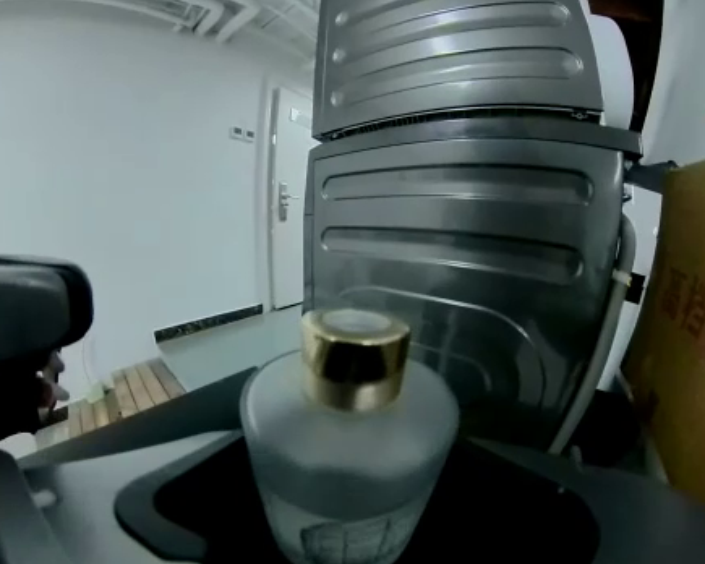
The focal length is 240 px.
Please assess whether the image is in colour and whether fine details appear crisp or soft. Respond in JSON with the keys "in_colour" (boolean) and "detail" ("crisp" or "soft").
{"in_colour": true, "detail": "soft"}
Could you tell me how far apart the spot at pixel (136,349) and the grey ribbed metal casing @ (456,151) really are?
190.1 cm
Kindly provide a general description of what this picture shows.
A translucent bottle with a shiny gold-coloured cap stands in the foreground before large grey ribbed metal panels, in a room with white walls and a white door.
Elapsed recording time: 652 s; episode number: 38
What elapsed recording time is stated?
The stated elapsed recording time is 652 s.
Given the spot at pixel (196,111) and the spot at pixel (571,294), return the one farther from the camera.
the spot at pixel (196,111)
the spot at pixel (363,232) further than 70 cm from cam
no
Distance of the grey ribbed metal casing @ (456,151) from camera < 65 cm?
yes
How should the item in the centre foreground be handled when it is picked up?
Gently and upright
